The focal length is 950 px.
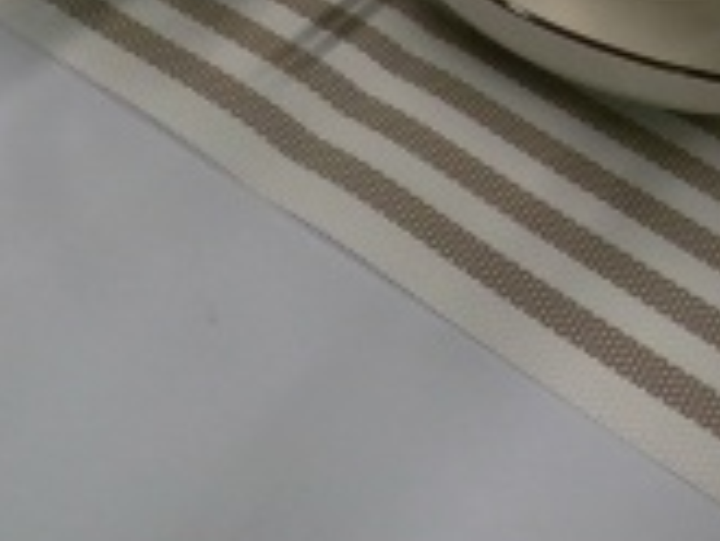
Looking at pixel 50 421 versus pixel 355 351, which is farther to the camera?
pixel 355 351

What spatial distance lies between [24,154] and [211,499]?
0.321 ft

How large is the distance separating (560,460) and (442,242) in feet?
0.192

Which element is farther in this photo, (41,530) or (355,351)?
(355,351)

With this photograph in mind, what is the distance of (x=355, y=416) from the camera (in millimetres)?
195

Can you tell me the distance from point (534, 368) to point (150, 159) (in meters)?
0.102

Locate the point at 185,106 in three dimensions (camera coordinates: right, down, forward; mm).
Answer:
(-44, -41, 238)

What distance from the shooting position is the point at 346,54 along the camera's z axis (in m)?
0.264

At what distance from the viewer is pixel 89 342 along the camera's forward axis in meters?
0.192

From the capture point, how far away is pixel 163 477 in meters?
0.177

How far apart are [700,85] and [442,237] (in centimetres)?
6.9

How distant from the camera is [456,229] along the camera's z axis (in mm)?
232

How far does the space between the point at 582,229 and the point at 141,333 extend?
112mm

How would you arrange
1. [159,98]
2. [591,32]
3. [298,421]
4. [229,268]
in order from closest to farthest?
[298,421] → [229,268] → [159,98] → [591,32]

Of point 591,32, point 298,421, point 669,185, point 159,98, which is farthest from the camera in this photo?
point 591,32

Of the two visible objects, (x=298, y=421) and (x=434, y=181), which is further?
(x=434, y=181)

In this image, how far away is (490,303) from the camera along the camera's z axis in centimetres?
22.1

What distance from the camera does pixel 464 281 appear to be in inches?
8.77

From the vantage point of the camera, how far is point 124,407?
0.184m

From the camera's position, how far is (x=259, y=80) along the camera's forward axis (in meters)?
0.249

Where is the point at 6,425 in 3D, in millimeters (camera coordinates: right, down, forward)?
(-69, 30, 176)

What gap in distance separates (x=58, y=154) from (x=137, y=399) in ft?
0.229

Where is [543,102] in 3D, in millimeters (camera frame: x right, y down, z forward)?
(48, -45, 270)
